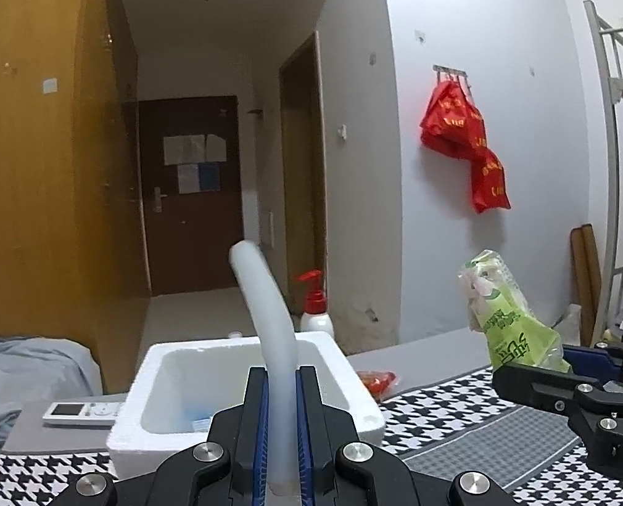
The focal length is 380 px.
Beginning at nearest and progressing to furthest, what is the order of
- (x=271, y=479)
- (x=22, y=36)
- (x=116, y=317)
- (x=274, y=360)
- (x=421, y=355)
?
(x=271, y=479)
(x=274, y=360)
(x=421, y=355)
(x=22, y=36)
(x=116, y=317)

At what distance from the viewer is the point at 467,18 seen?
1.534m

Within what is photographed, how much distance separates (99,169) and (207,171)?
216.7 cm

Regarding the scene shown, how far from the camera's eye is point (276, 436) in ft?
0.327

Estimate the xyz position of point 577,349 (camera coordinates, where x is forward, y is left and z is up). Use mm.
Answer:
(160, -142, -47)

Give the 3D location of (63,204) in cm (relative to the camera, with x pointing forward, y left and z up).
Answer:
(118.1, 90.6, 19.7)

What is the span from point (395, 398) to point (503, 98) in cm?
175.8

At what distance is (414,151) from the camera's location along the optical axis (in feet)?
4.994

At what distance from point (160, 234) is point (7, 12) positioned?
292.5cm

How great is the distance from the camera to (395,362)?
2.121ft

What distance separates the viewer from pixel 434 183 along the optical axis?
5.175 ft

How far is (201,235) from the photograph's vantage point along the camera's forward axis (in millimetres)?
3871

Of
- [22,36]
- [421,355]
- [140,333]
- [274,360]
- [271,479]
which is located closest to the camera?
[271,479]

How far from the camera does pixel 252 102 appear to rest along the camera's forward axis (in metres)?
3.789

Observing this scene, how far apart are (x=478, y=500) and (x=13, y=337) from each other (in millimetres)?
1680

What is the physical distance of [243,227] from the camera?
401.3 centimetres

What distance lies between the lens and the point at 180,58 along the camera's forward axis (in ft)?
11.459

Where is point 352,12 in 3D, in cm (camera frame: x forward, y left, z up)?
(168.0, -23.5, 125.3)

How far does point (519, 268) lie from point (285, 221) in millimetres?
1840

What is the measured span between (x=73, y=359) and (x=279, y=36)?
2.831 m

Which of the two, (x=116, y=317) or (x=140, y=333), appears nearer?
(x=116, y=317)

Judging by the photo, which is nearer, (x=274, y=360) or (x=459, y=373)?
(x=274, y=360)

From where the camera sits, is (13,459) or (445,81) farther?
(445,81)
